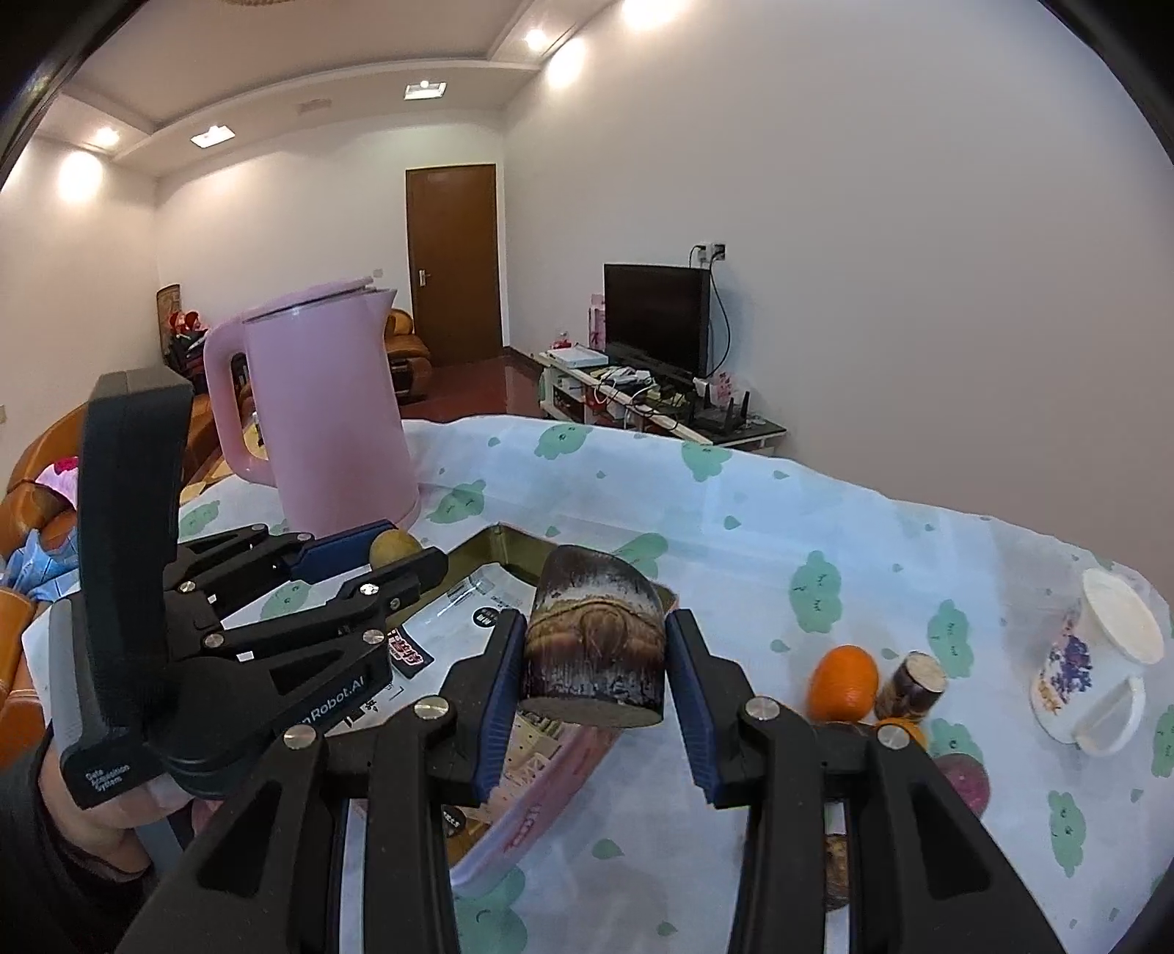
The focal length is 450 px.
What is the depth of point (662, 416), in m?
1.582
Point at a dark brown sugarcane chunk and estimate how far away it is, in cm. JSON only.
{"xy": [594, 633], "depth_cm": 9.9}
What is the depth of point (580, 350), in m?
2.396
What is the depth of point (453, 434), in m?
0.454
